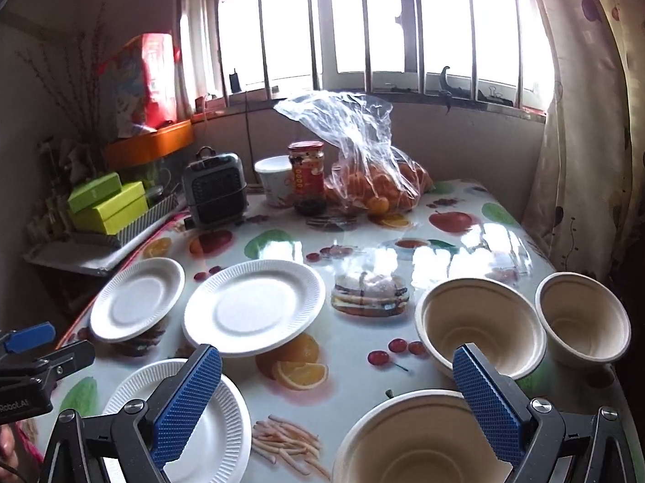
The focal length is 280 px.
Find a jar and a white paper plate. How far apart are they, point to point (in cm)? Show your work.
Jar: at (304, 154), depth ≈ 46.1 cm
White paper plate: at (256, 306), depth ≈ 32.9 cm
Gap across the image ≈ 24.7 cm
Depth gap = 46.1 − 32.9 = 13.2 cm
Straight-line distance = √(gap across the image² + depth gap²) = √(24.7² + 13.2²) = 28.0 cm
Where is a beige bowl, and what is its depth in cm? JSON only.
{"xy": [418, 472], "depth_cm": 16.5}
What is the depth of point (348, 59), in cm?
63.3
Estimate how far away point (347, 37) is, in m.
0.589
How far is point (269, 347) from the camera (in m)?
0.254
